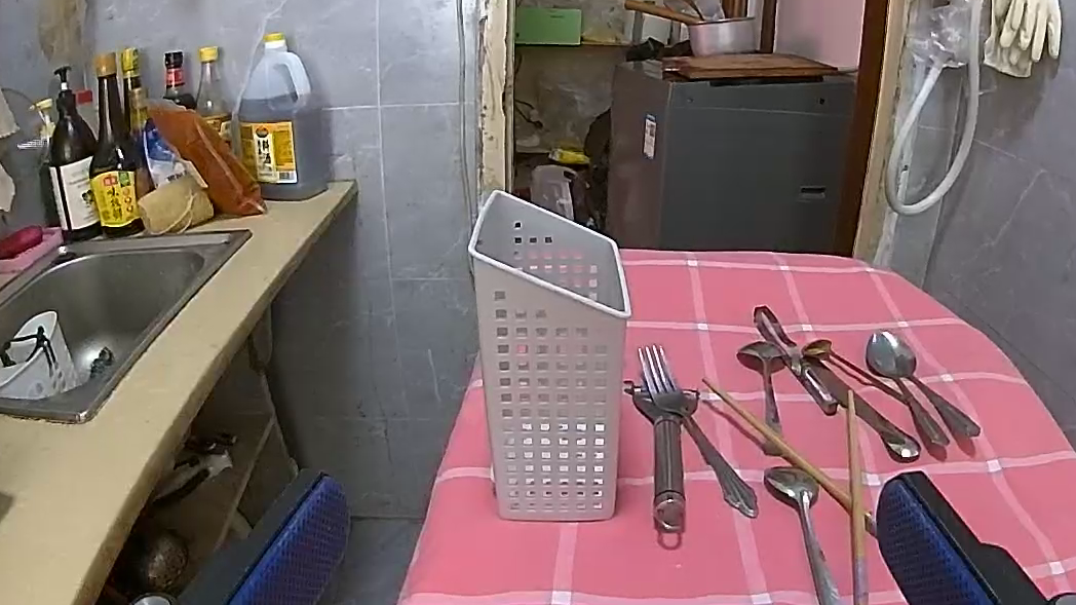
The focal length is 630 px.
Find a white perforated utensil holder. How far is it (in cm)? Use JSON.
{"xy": [550, 382], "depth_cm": 31.5}
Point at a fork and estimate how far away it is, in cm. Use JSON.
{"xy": [677, 403], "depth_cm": 47.2}
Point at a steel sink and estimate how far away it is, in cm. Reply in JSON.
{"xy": [81, 320], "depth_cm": 65.7}
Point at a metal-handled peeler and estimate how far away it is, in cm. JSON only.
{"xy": [668, 464], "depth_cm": 38.8}
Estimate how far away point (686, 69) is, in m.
1.393
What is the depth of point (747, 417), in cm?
45.8
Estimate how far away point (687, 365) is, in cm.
53.1
